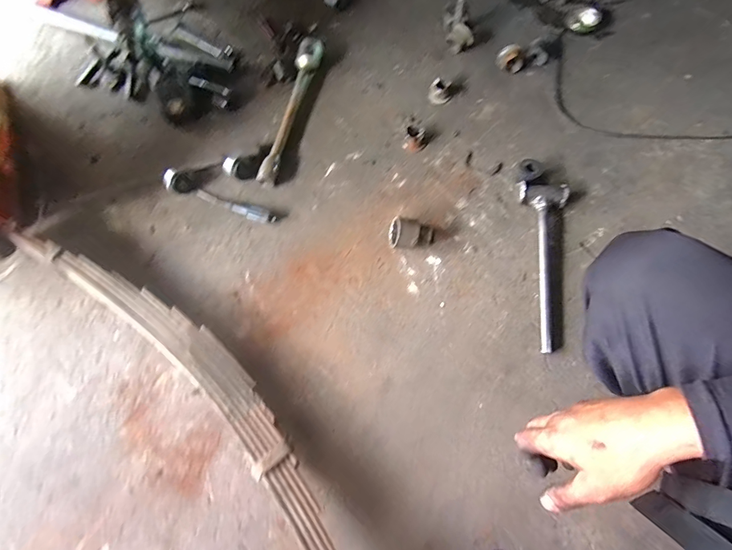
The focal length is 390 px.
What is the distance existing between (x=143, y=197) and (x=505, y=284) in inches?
31.97

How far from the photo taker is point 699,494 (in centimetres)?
38.6

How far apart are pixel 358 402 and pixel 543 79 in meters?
0.89

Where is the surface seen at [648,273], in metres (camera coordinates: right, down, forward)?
(0.291, -0.001, 0.399)

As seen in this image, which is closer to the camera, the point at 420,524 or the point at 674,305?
the point at 674,305

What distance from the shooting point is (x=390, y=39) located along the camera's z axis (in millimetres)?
1028

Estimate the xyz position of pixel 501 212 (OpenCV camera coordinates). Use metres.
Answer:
(0.295, -0.136, 0.840)

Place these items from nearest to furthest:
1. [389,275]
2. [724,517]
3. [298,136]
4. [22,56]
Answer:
[724,517] < [389,275] < [298,136] < [22,56]

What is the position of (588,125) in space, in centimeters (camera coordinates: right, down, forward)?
(52.1, -35.1, 90.8)

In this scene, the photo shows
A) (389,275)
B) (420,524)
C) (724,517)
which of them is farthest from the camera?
(389,275)

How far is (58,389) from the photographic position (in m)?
0.76

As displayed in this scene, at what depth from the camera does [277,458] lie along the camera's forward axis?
0.61m

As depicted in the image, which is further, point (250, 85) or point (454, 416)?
point (250, 85)

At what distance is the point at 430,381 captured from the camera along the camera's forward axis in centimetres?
72.5

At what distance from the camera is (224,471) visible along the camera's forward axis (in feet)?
2.28

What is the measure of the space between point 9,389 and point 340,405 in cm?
66.6

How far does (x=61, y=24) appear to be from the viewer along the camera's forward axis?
106.5 cm

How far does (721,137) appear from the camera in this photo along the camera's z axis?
903mm

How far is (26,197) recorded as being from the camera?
2.912ft

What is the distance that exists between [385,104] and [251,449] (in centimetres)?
81.4

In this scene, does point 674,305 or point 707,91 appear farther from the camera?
point 707,91

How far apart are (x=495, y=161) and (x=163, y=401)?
0.86 metres

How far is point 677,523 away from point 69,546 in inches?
35.37
